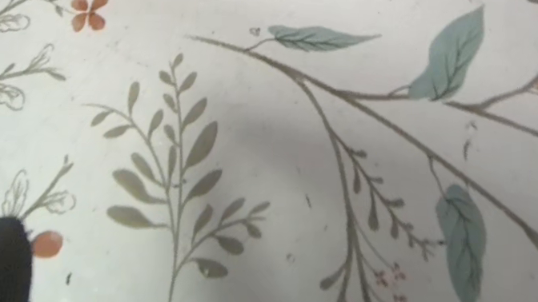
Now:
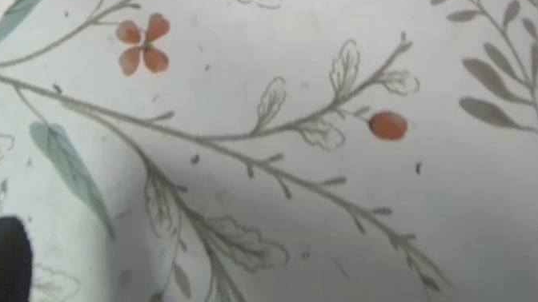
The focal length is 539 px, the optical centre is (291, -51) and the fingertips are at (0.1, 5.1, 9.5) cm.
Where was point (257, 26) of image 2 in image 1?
out of view
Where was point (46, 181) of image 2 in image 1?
out of view
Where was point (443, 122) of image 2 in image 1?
[92, 232]
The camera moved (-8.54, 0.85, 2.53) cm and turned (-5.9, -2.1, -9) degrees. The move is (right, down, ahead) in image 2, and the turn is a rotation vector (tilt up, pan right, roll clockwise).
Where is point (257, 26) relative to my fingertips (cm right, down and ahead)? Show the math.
Same point in image 1: out of view, so can't triangulate
Depth ~ 12.6 cm
Right of the camera = (x - centre x) * depth / focal length = (257 - 291) * 12.6 / 539 = -0.8 cm
Down from the camera = (y - centre y) * depth / focal length = (26 - (-51)) * 12.6 / 539 = 1.8 cm
Offset = (right, down, depth) - fingertips = (-0.8, 1.8, 12.6) - (0.1, 5.1, 9.5) = (-0.9, -3.3, 3.1) cm
Between the fingers? no
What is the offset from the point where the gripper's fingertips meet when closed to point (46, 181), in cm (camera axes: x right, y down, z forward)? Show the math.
Same point in image 1: out of view, so can't triangulate
Depth ~ 11.9 cm
Right of the camera ~ -5.4 cm
Down from the camera ~ 4.8 cm
Offset = (right, down, depth) - fingertips = (-5.4, 4.8, 11.9) - (0.1, 5.1, 9.5) = (-5.5, -0.3, 2.4) cm
Between the fingers? no
